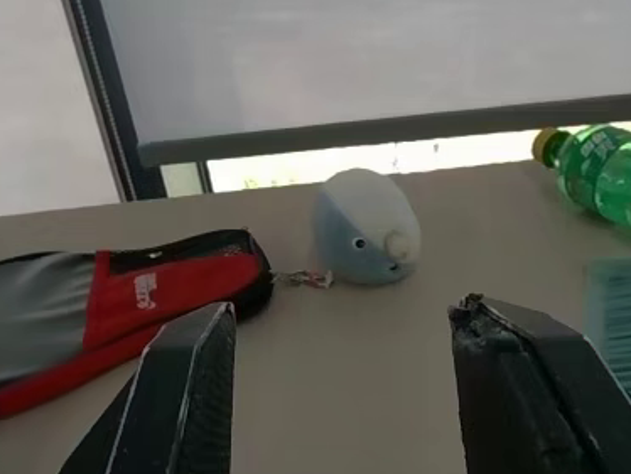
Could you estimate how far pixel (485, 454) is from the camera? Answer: Approximately 8.3 cm.
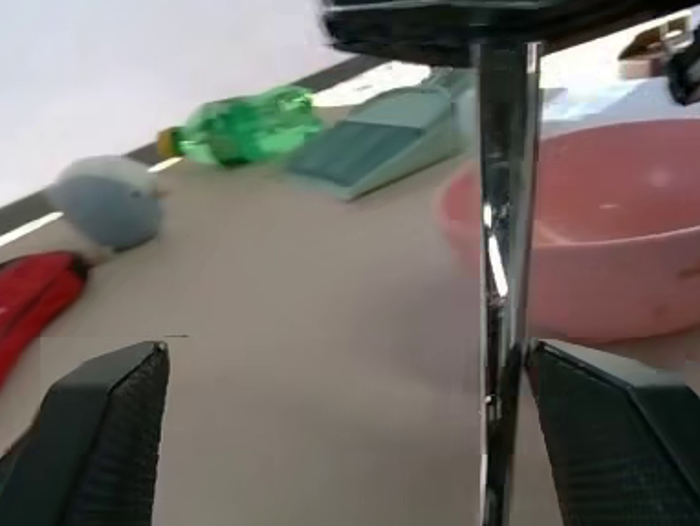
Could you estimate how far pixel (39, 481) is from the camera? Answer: Approximately 6.2 cm.
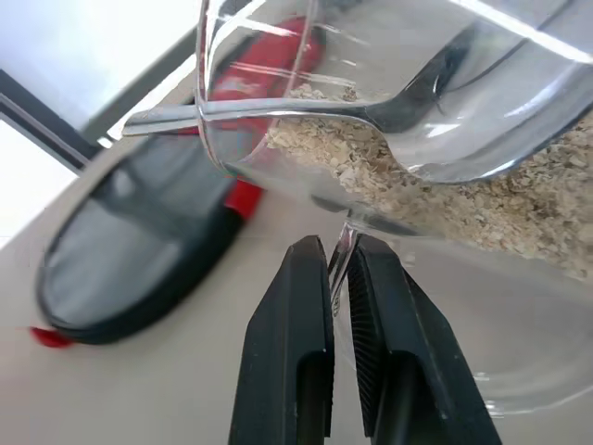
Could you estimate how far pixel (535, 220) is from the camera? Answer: Approximately 8.4 cm.
